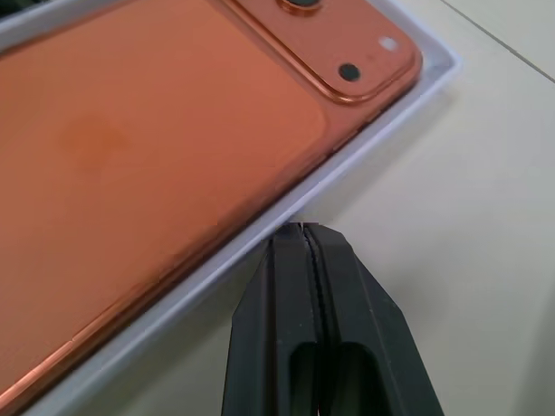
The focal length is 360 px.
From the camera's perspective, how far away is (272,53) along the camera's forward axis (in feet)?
0.34

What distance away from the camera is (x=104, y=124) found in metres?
0.09

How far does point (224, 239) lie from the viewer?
0.08 m

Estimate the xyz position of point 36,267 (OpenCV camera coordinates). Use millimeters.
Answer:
(-51, 13, 74)

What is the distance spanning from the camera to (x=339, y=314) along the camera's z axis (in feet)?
0.20

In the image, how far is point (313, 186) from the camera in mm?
93

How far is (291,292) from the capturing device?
6.4 centimetres

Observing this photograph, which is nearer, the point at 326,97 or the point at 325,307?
the point at 325,307

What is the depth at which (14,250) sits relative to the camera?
75 millimetres

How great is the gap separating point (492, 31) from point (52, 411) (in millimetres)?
198

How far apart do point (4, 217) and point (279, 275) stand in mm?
62

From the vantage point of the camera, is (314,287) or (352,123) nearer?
(314,287)

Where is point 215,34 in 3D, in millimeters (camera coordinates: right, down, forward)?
(-18, -50, 103)

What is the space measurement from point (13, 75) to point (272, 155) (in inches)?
2.78

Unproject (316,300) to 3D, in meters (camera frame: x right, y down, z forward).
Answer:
(0.007, 0.017, 0.066)

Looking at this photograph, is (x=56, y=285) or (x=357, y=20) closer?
(x=56, y=285)

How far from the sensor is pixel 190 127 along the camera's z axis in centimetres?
9.1

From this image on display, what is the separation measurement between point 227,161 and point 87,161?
33 millimetres

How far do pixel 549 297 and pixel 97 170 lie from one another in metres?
0.14

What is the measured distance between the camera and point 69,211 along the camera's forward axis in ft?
0.26

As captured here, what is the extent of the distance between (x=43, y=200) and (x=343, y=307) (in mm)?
70
